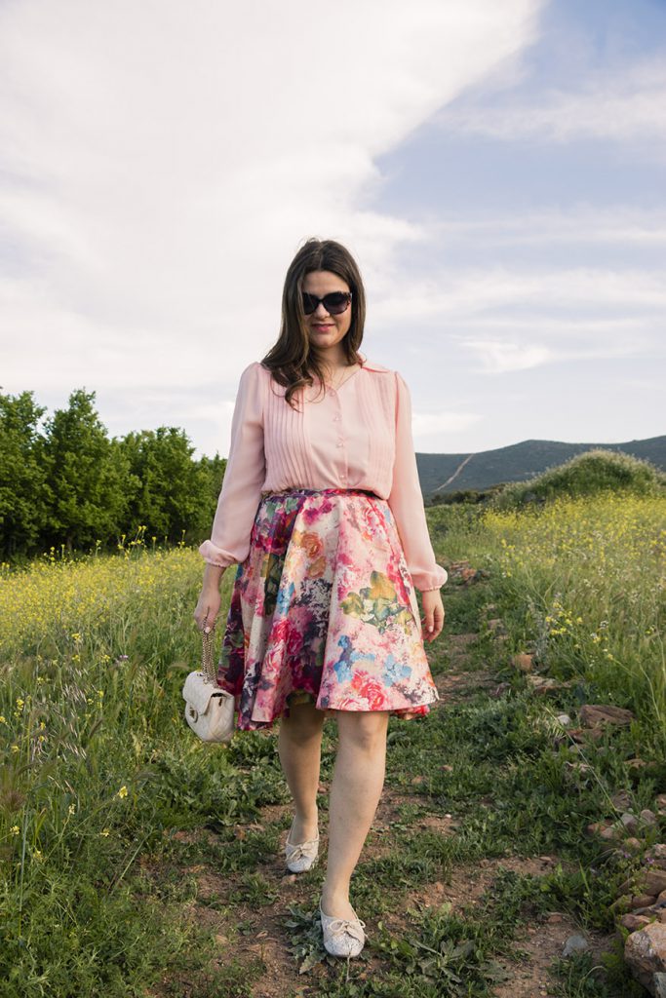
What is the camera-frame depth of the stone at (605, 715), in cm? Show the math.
Opposite edges: (578, 716), (633, 716)
Physical span across the line of sight ≈ 27.7 cm
Span in pixels = 633 − 578 = 55 px
Focal length ≈ 760 px
Depth = focal length × physical span / span in pixels = 760 × 27.7 / 55 = 382.8 cm
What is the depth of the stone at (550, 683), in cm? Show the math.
Opposite edges: (526, 679), (570, 688)
Physical span across the line of sight ≈ 26.8 cm
Span in pixels = √((570 − 526)² + (688 − 679)²) = 45 px
Depth = focal length × physical span / span in pixels = 760 × 26.8 / 45 = 452.6 cm
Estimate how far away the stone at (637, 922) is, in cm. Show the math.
Opposite edges: (622, 930), (650, 918)
Physical span across the line of sight ≈ 9.6 cm
Span in pixels = √((650 − 622)² + (930 − 918)²) = 30 px
Depth = focal length × physical span / span in pixels = 760 × 9.6 / 30 = 243.2 cm
